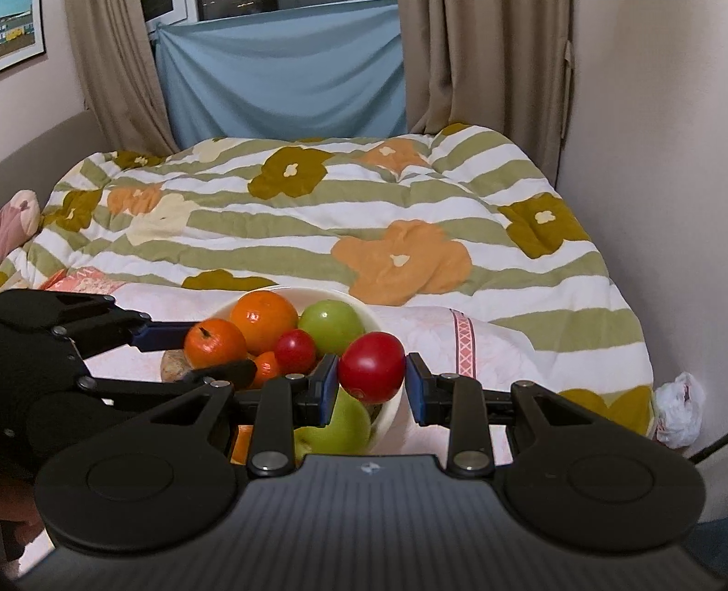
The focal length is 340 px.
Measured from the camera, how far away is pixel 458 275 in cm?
62.7

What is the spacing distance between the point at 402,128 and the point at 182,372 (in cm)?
139.8

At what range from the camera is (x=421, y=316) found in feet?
1.112

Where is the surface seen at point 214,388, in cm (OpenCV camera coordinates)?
(-4.3, 2.7, 9.1)

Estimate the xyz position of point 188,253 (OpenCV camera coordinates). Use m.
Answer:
(-0.435, -0.099, 0.768)

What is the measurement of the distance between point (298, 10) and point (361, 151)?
73.0 cm

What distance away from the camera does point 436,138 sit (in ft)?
3.542

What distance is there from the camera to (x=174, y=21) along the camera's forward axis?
3.290 feet

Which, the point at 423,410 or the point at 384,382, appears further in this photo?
the point at 384,382

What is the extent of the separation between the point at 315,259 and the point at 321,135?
0.948 metres

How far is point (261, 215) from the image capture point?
2.682 ft

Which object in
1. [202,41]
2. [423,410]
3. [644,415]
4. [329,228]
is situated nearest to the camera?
[423,410]

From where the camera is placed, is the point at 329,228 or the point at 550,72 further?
the point at 550,72

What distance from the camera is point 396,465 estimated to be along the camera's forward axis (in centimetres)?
5.8

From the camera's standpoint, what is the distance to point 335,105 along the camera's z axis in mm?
1301

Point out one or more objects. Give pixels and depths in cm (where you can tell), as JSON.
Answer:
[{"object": "bowl", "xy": [387, 411]}, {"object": "white plastic bag", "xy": [679, 411]}, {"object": "red tomato-like fruit", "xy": [371, 367], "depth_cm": 13.3}]

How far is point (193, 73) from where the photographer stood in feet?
3.914

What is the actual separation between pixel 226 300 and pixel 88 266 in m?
0.780
